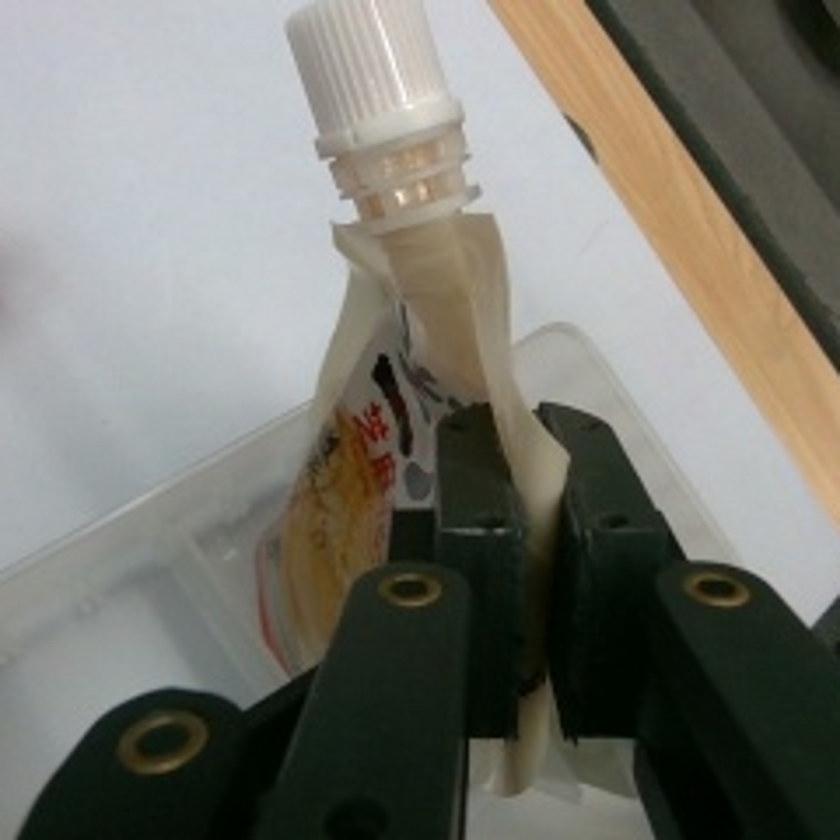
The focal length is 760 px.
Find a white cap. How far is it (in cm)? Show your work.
Location: (362, 40)
Edge pixels: (307, 84), (435, 49)
Size in the image = sqrt((435 - 307)^2 + (84 - 49)^2) = 133 px
Actual size ≈ 1.6 cm
Distance from the camera = focal length * actual size / size in the image = 760 * 1.6 / 133 = 9.1 cm
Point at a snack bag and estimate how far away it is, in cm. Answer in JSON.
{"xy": [418, 362], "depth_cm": 11.5}
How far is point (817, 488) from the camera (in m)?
0.39
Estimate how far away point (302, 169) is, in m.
0.30
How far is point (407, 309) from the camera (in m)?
0.11
